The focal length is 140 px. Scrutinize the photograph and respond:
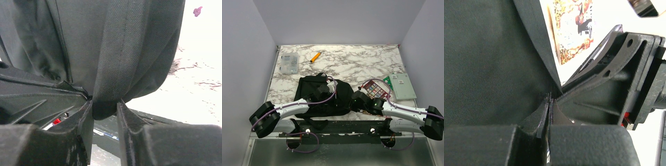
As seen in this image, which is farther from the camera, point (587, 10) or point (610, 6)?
point (610, 6)

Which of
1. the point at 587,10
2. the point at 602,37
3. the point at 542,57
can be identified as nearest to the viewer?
the point at 542,57

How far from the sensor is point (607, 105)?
14.8cm

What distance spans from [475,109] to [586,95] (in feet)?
0.421

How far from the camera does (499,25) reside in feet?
0.527

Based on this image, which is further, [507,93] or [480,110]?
[507,93]

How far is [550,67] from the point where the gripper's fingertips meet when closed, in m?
0.049

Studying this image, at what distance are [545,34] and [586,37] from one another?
0.767ft

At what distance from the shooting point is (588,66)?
17.3 centimetres

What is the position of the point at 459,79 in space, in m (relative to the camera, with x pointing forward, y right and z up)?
(0.141, -0.101, 0.006)

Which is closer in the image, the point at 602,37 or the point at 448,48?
the point at 448,48

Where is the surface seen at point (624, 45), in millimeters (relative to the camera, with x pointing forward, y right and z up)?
(125, 63, 36)

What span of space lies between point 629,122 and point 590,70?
72mm

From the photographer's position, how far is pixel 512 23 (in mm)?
169

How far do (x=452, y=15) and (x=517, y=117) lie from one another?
144 mm

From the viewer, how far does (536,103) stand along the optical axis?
21.2cm

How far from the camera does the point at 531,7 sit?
15.9 centimetres

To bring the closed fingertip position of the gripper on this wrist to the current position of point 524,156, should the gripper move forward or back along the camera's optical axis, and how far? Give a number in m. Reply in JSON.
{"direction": "back", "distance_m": 0.102}

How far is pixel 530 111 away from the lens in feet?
0.700

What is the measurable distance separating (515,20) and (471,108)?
11.8cm

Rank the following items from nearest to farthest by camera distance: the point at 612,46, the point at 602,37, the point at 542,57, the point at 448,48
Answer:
the point at 448,48, the point at 612,46, the point at 542,57, the point at 602,37

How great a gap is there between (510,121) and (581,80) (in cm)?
11.8

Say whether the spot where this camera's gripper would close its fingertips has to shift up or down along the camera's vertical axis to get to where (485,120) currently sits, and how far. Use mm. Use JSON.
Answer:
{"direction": "down", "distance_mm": 25}

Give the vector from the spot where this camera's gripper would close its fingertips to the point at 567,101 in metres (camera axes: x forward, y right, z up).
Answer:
(0.005, 0.019, -0.001)

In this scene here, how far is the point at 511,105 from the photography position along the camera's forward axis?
0.193 meters

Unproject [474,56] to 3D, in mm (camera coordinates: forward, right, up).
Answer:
(149, -91, 31)

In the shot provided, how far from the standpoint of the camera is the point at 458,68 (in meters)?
0.139
